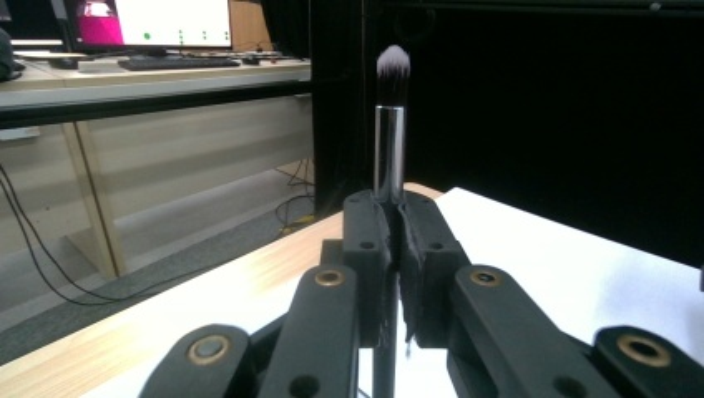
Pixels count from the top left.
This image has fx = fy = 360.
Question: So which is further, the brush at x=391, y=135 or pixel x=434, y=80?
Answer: pixel x=434, y=80

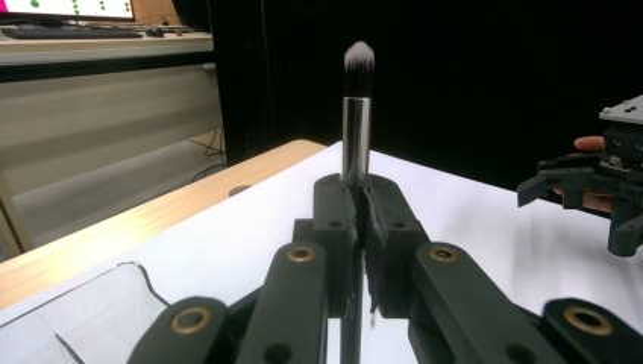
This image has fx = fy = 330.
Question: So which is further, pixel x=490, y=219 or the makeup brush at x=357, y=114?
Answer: pixel x=490, y=219

